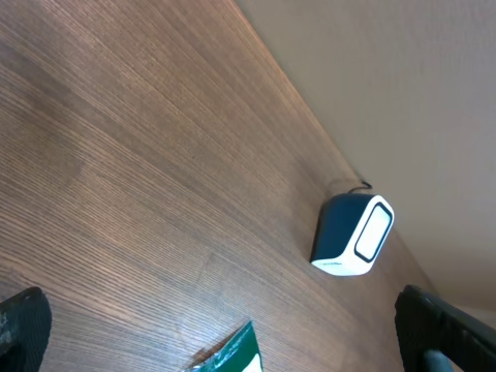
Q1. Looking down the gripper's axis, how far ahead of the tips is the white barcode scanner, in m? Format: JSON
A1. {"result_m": 0.328}

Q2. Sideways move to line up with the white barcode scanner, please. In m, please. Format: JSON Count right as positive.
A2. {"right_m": 0.182}

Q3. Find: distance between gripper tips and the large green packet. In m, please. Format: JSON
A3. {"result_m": 0.317}

